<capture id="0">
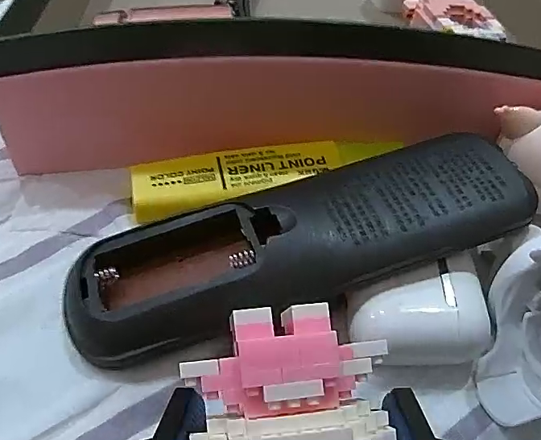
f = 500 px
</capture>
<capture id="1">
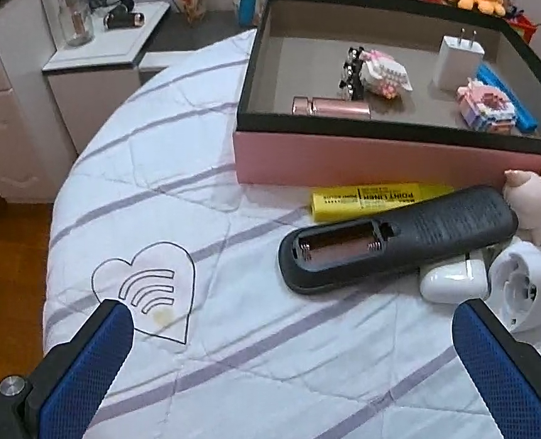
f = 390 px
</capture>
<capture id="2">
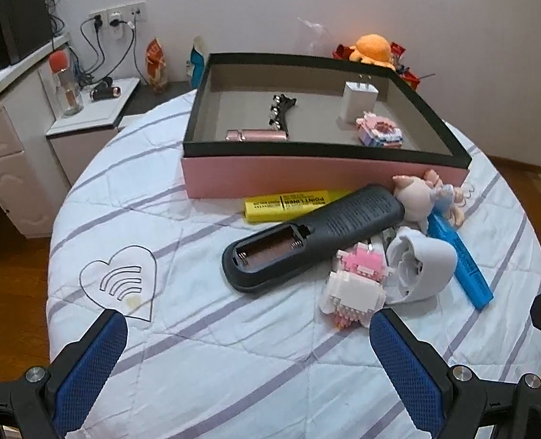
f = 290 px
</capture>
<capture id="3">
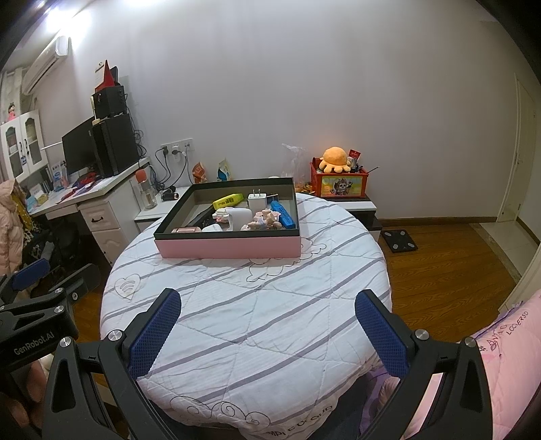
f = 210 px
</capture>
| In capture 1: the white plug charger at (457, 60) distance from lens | 31.0 cm |
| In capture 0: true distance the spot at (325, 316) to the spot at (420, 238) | 5.0 cm |
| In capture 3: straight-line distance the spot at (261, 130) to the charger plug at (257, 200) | 92.9 cm |
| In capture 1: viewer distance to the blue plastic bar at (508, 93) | 32.0 cm |
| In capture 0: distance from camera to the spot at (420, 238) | 13.9 cm |
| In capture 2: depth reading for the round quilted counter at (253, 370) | 16.6 cm |
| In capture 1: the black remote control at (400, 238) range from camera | 21.4 cm |
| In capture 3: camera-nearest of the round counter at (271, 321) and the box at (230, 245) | The round counter |
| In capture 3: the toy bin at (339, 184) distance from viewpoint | 114.5 cm |
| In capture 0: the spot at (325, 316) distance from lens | 10.3 cm |
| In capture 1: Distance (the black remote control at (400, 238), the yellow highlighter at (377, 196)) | 4.3 cm |
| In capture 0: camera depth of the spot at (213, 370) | 9.8 cm |
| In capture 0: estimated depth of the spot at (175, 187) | 16.4 cm |
